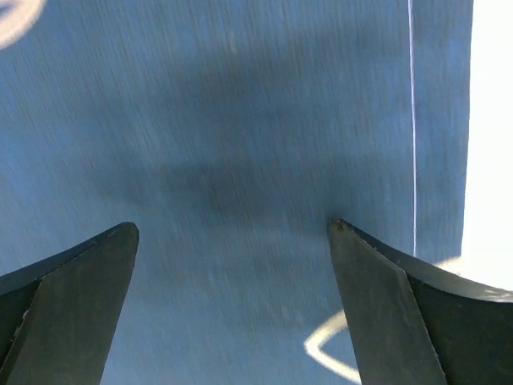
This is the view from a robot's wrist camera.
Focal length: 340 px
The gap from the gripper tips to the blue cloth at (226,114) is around 49 mm.
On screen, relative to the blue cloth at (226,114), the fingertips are lower.
